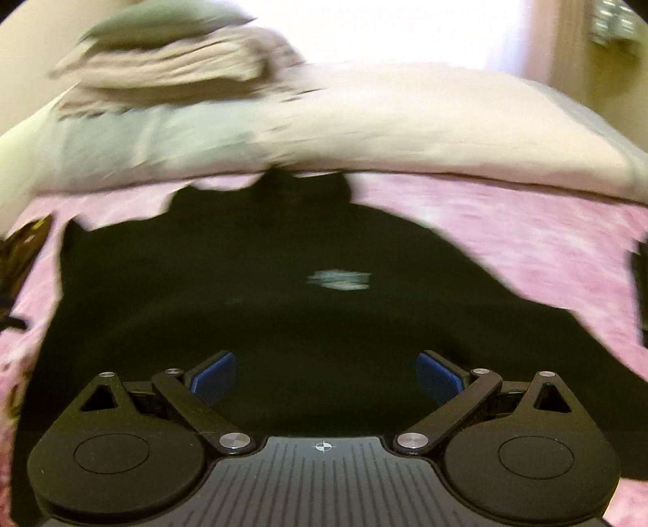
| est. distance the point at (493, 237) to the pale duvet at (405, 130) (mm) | 247 |
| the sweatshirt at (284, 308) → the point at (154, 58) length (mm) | 722 |
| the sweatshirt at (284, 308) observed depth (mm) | 352 |
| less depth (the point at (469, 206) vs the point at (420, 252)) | point at (420, 252) |
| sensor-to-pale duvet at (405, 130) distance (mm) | 492 |
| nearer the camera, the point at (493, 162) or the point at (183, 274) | point at (183, 274) |
